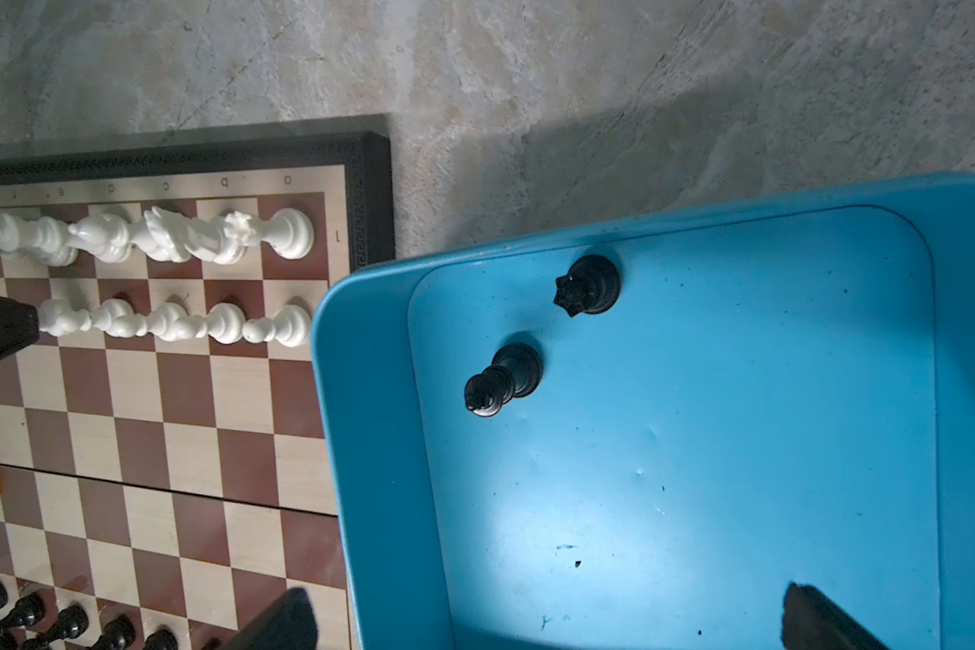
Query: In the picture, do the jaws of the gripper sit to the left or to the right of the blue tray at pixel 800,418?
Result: left
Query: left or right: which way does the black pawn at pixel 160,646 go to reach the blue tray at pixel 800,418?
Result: right
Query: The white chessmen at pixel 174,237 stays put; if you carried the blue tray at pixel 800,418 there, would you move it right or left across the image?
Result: left
